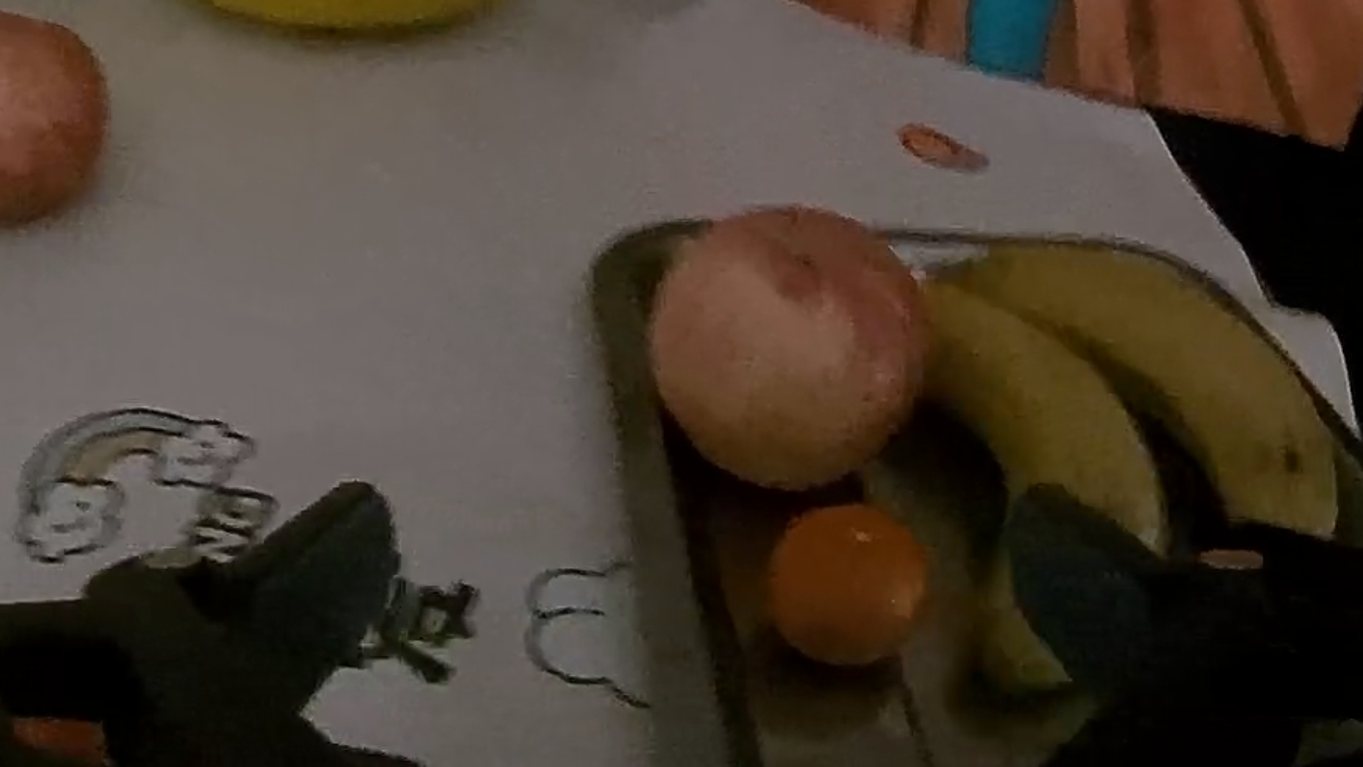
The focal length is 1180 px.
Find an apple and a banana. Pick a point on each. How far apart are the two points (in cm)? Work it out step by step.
Apple: pixel (787, 339), depth ≈ 24.0 cm
Banana: pixel (1187, 360), depth ≈ 28.9 cm
Difference across the image ≈ 11.2 cm
Depth difference = 28.9 − 24.0 = 4.9 cm
Total distance = √(difference across the image² + depth difference²) = √(11.2² + 4.9²) = 12.2 cm
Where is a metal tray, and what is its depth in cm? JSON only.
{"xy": [762, 733], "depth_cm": 20.2}
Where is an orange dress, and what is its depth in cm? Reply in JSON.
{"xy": [1248, 0], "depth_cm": 81.9}
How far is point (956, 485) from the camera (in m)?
0.277
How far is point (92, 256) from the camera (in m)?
0.290
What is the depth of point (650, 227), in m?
0.343
